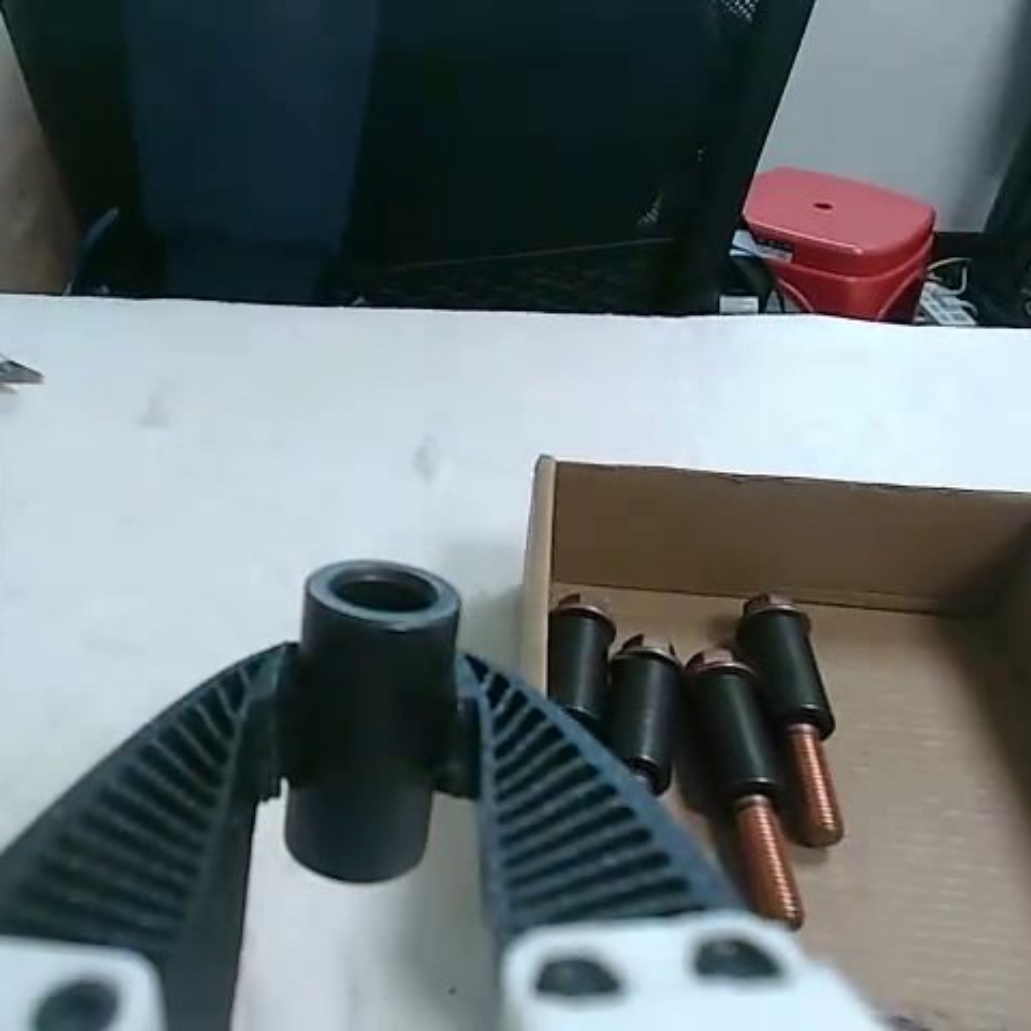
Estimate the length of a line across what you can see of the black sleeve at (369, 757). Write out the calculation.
Actual size ≈ 4.4 cm
Edges: (369, 561), (369, 883)
Size in pixels = 883 − 561 = 322 px
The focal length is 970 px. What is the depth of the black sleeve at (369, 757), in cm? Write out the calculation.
Distance = focal length × actual size / size in pixels = 970 × 4.4 / 322 = 13.3 cm
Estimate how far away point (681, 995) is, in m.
0.072
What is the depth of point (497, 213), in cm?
63.8
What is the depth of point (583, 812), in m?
0.098
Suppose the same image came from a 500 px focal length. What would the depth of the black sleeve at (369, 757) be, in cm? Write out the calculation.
Distance = focal length × actual size / size in pixels = 500 × 4.4 / 322 = 6.8 cm
